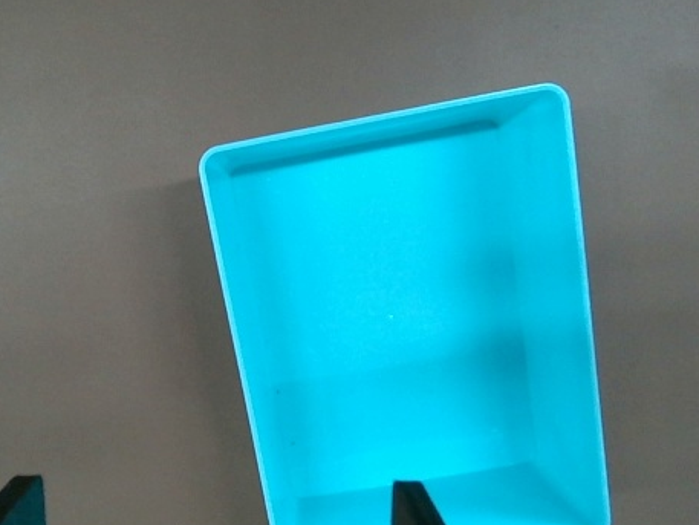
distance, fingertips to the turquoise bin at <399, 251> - 362 mm
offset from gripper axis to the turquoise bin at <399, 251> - right: 129 mm, then up: 43 mm
